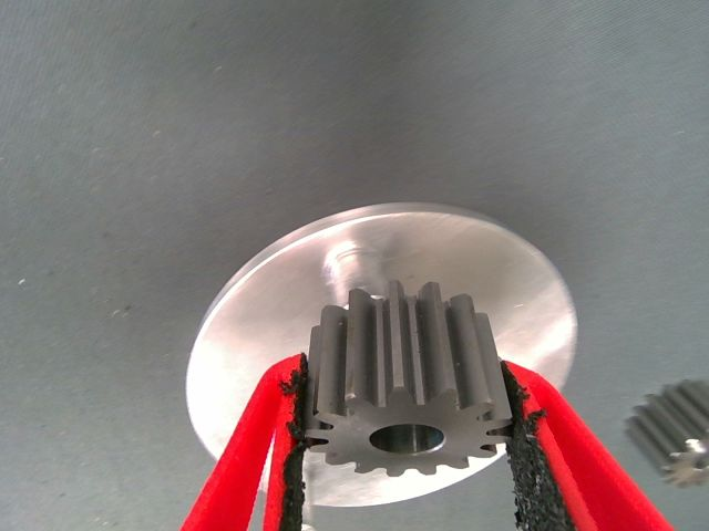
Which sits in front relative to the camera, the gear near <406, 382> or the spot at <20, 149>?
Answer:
The gear near <406, 382>
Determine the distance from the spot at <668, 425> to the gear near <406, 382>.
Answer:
16.7 cm
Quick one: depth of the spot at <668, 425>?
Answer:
18.1 cm
